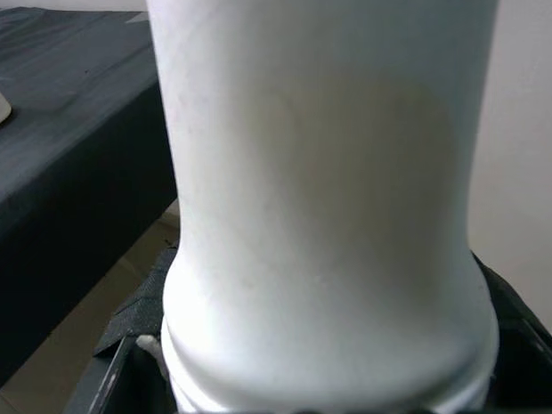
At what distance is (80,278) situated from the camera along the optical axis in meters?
0.33

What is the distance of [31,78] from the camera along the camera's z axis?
1.442 ft

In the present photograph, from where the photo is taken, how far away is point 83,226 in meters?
0.32

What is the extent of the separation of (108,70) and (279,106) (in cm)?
41.7

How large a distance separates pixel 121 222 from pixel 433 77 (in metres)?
0.35

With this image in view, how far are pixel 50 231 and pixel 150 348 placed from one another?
29.1 centimetres

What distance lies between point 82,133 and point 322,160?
12.76 inches

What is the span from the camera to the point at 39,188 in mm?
292

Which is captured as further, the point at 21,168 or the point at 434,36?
the point at 21,168

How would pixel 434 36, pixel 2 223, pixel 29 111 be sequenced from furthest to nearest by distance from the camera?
pixel 29 111 → pixel 2 223 → pixel 434 36

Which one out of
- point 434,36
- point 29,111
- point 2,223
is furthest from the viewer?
point 29,111

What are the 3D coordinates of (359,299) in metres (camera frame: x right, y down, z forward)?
(0.014, 0.015, 0.059)

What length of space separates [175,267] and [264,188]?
2.7 cm

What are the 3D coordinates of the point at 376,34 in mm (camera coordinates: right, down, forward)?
(13, -22, 46)

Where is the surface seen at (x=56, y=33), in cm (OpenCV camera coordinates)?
(-34.3, -27.2, 55.5)

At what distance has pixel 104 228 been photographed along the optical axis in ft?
1.10

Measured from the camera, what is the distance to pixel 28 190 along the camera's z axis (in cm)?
28.8

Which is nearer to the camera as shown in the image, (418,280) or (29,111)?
(418,280)

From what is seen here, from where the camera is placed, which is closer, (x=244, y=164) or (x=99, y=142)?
(x=244, y=164)

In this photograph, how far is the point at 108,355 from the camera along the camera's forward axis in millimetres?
63

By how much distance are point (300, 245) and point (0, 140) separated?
39.4 centimetres

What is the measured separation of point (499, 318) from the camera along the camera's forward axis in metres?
0.07

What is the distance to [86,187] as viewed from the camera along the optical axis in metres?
0.32
